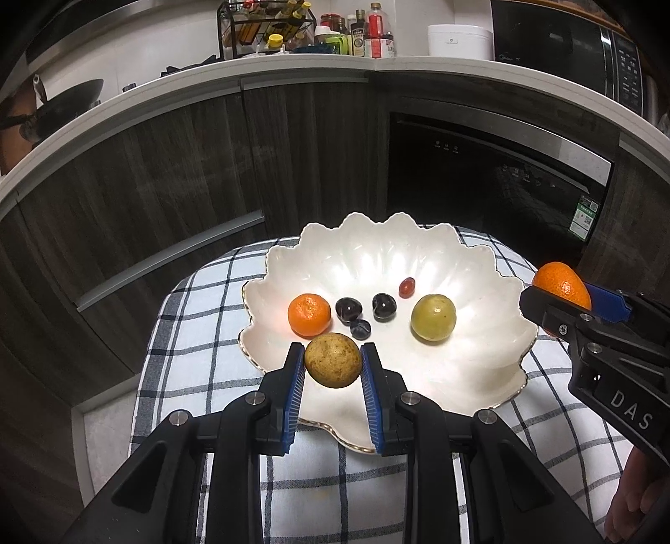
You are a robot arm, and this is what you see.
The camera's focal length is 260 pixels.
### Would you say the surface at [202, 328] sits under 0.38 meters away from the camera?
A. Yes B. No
A

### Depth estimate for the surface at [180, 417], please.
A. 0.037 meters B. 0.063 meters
B

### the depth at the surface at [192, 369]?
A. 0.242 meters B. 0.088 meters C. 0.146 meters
A

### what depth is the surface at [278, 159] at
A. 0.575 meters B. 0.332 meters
A

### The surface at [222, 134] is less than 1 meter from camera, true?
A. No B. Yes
B

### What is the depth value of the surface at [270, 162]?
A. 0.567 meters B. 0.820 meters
A

